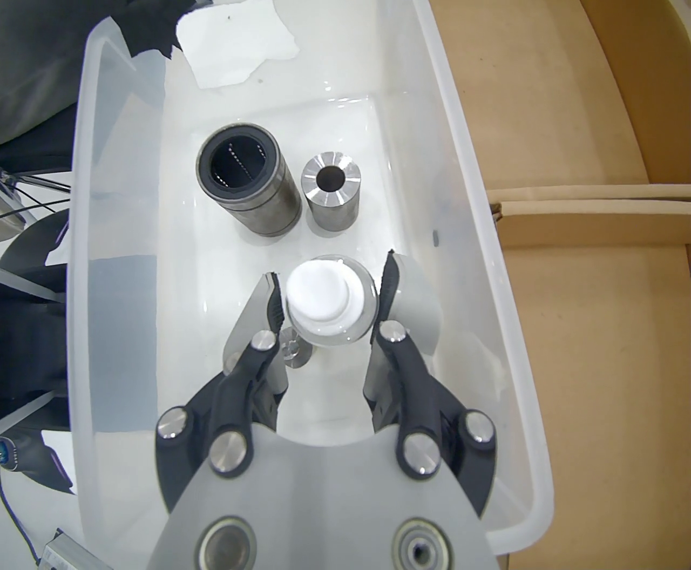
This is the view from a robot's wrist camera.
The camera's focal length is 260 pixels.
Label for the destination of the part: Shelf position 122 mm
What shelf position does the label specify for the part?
The label specifies a shelf position of 122 mm.
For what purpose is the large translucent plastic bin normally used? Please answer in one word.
Storage
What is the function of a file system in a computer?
A file system organises how data is stored and retrieved on a storage device.
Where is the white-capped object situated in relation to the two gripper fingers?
The white-capped object is between the two gripper fingers.
Taking 3 inches as the threshold, is the bin wall at (469,178) beyond it from the camera?
yes
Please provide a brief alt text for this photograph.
Robotic gripper over metal cylinders in a translucent bin
